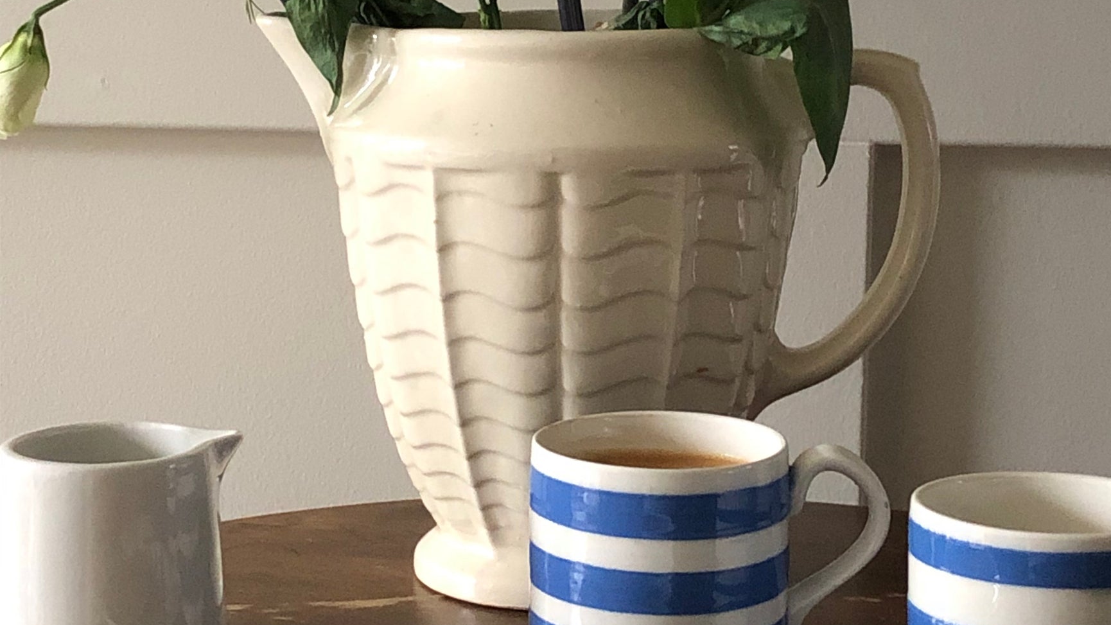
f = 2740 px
Check: the spot at (110, 613) nearer than 0.5 meters to camera? Answer yes or no.
no
Give me the range from the camera to the ceramic pitcher vase.
It's roughly 0.931 meters from the lens.
The ceramic pitcher vase at (575, 244) is how far from the blue and white striped mug at (677, 554)?
The distance is about 0.147 meters.
